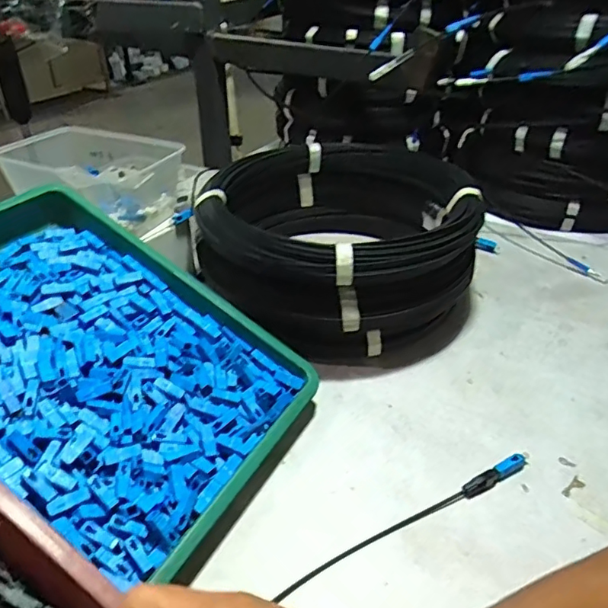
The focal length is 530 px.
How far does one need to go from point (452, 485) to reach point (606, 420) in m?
0.160

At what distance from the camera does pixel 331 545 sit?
0.373m

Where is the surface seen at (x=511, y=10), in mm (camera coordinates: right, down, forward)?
(255, -361, 652)

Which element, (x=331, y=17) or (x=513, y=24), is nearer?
(x=513, y=24)

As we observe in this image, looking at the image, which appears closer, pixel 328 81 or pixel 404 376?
pixel 404 376

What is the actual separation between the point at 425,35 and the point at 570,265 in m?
0.328

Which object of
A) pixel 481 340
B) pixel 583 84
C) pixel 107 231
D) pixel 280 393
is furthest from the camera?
pixel 583 84

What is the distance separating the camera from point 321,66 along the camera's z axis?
75.6 cm

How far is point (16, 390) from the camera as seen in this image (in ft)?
1.248

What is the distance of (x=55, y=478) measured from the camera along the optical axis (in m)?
0.344

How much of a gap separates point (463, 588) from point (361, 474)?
0.103 m

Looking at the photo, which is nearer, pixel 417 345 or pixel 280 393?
pixel 280 393

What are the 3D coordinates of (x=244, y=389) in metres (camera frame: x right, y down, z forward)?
(-0.051, 0.074, 0.456)

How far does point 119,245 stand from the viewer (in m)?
0.492

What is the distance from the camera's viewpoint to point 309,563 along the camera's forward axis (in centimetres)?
36.4

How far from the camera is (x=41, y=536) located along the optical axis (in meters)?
0.294

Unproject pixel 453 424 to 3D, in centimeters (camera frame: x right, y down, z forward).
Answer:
(12.8, 10.3, 45.3)

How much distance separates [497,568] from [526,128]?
545mm

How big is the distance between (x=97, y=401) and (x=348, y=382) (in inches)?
8.49

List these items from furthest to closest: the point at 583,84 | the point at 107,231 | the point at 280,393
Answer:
the point at 583,84
the point at 107,231
the point at 280,393

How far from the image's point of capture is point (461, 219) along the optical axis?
493mm

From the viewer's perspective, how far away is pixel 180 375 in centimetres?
43.2

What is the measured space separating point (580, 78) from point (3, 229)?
62.5 cm
